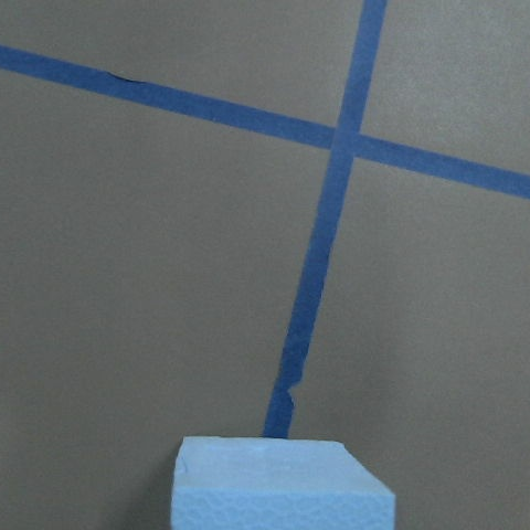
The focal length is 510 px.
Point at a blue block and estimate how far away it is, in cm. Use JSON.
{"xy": [234, 483], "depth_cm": 14.3}
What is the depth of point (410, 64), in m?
0.217
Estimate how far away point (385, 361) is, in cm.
20.3
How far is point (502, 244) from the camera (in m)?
0.209
